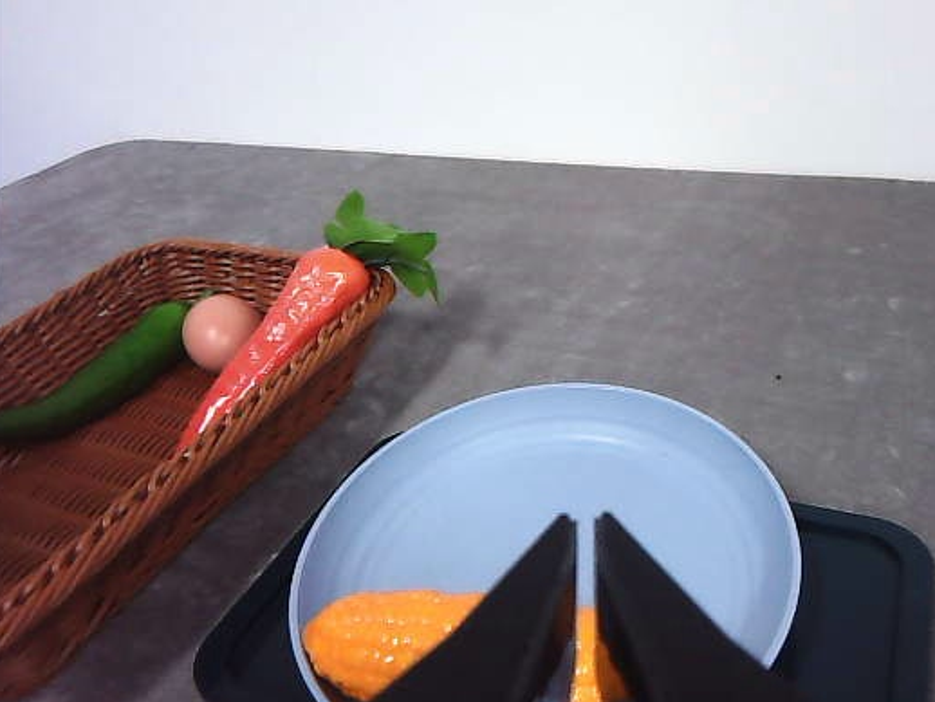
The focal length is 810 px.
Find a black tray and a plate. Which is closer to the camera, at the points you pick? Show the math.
Black tray: at (858, 650), depth ≈ 30.2 cm
Plate: at (444, 508), depth ≈ 37.6 cm
Depths: 30.2 < 37.6
Closer: black tray
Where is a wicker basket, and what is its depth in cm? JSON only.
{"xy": [120, 508], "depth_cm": 31.9}
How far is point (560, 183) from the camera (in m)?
0.707
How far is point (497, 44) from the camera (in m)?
0.703
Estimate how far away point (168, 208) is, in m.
0.744
